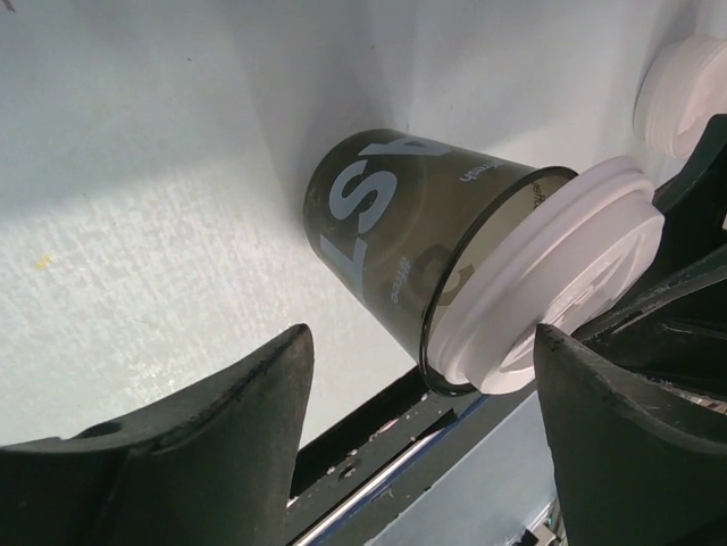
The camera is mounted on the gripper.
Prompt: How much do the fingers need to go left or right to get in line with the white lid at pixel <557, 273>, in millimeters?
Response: 35 millimeters right, approximately.

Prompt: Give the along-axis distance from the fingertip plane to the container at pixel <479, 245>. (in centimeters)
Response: Still 1.3 centimeters.

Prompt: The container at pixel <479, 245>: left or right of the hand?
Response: Right, as far as I can tell.

